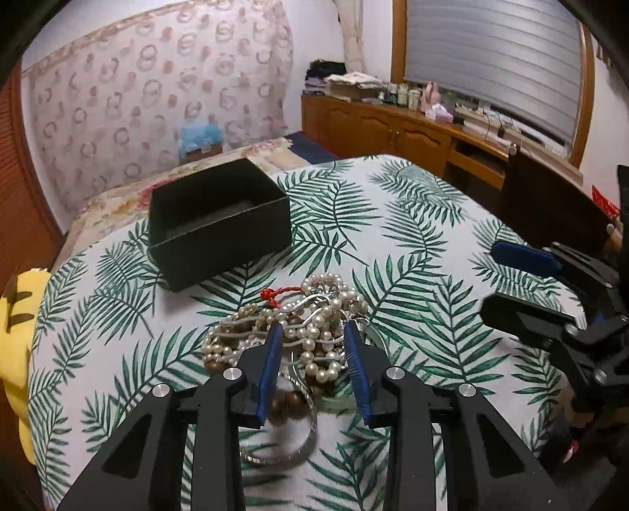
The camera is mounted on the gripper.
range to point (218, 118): 162.4 cm
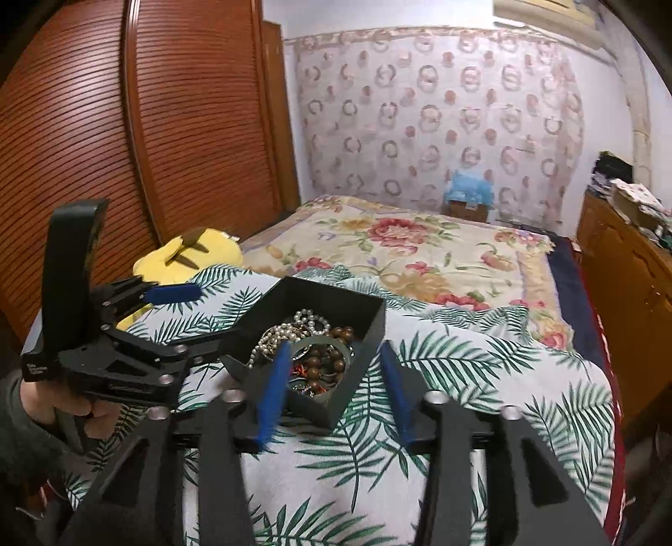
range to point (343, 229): 118.1 cm
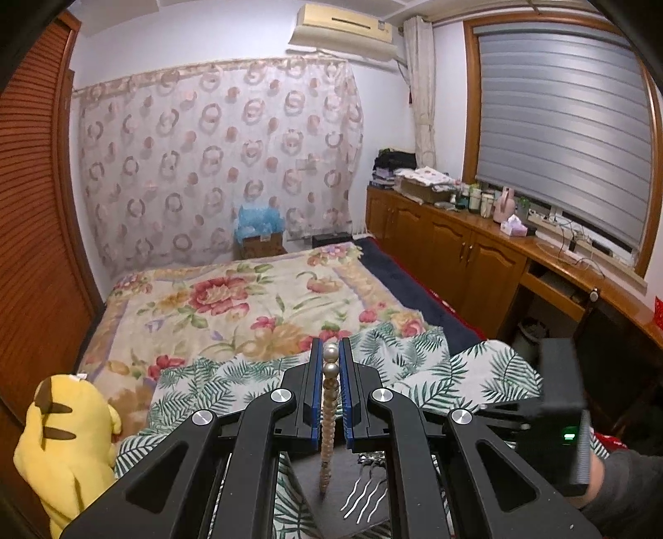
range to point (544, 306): 120.1 cm
